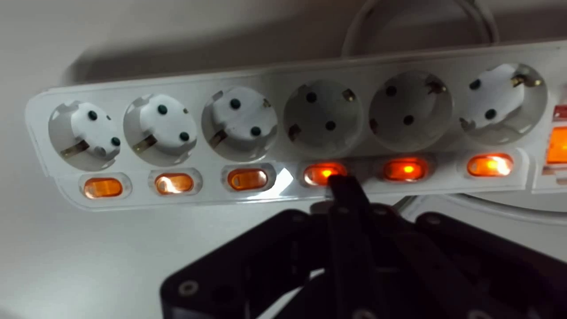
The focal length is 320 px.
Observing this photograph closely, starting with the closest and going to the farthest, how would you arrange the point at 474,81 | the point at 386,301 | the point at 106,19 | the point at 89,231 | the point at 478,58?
the point at 386,301
the point at 478,58
the point at 474,81
the point at 106,19
the point at 89,231

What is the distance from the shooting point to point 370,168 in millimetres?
171

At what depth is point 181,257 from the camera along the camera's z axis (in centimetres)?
24.7

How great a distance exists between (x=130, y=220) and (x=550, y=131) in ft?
0.851

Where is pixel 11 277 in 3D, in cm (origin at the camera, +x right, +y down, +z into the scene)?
(-21.5, 9.2, 25.6)

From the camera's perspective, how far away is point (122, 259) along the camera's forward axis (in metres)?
0.248

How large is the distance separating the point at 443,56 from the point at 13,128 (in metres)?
0.260

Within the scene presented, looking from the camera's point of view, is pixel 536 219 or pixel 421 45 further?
pixel 536 219

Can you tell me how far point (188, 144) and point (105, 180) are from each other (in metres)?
0.050

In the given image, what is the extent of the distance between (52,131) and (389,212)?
0.578ft

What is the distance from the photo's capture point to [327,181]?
0.545ft

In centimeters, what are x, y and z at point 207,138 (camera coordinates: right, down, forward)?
(-4.1, -1.2, 17.1)

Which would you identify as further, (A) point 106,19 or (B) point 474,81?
(A) point 106,19

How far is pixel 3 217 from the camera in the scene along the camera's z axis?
0.777ft

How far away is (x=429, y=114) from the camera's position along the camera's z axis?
17.2cm

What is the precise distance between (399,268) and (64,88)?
0.573 feet

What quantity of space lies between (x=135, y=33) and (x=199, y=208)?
0.119 meters

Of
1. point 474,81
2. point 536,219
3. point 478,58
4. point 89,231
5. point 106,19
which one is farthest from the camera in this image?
point 89,231

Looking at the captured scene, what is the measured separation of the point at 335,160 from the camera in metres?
0.171

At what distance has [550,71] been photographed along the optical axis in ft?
0.483

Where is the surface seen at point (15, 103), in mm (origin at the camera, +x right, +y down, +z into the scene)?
(-172, -37, 207)

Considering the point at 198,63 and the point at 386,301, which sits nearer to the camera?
the point at 386,301

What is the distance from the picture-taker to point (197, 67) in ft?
0.651
